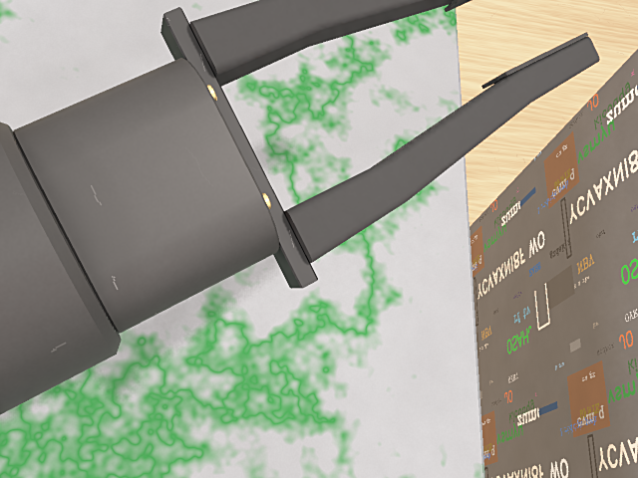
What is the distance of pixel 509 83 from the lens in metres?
0.25

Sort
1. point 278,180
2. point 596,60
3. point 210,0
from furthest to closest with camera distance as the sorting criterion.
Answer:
1. point 210,0
2. point 278,180
3. point 596,60

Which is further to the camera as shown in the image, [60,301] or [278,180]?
[278,180]

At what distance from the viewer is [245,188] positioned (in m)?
0.22

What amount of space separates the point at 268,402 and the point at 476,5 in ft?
4.15

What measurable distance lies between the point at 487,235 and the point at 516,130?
0.59 m

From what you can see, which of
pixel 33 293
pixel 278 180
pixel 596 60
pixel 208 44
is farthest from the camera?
pixel 278 180

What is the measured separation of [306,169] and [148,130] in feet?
0.74

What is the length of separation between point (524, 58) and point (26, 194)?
4.560ft

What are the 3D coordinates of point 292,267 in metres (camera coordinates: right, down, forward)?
(-0.008, 0.008, 0.231)

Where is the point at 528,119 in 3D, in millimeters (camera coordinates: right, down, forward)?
(375, -213, 1408)

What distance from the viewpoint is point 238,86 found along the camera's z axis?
0.45 metres

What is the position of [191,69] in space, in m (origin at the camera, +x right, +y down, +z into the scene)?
(-0.035, -0.047, 0.219)

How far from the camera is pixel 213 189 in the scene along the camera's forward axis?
215mm

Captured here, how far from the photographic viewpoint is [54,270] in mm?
189

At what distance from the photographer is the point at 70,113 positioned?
0.21 meters

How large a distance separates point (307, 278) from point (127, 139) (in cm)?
6.5

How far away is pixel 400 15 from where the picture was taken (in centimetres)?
25.6

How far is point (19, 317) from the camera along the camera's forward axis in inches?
7.42

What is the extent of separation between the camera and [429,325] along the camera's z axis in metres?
0.41

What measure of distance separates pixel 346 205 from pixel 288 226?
0.02m

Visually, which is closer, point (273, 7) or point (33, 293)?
point (33, 293)

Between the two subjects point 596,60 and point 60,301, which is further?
point 596,60
